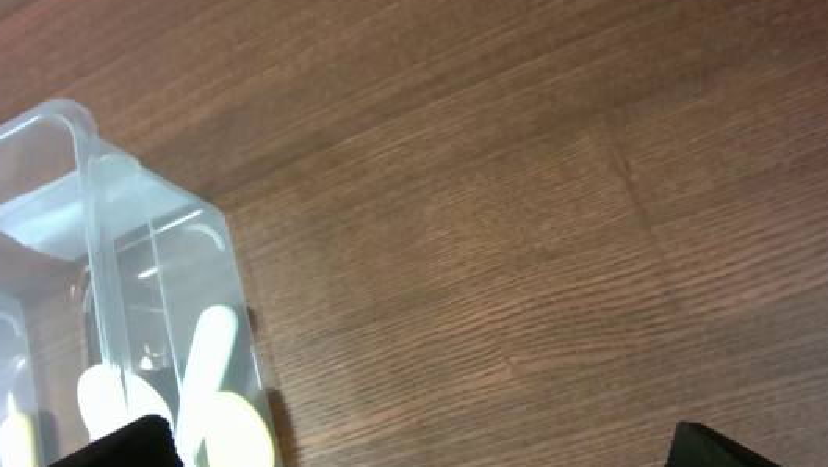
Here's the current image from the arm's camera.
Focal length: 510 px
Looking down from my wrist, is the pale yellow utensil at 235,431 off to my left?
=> yes
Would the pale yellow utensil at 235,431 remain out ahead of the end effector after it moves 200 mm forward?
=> no
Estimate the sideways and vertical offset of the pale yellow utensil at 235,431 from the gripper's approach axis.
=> left: 87 mm; down: 101 mm
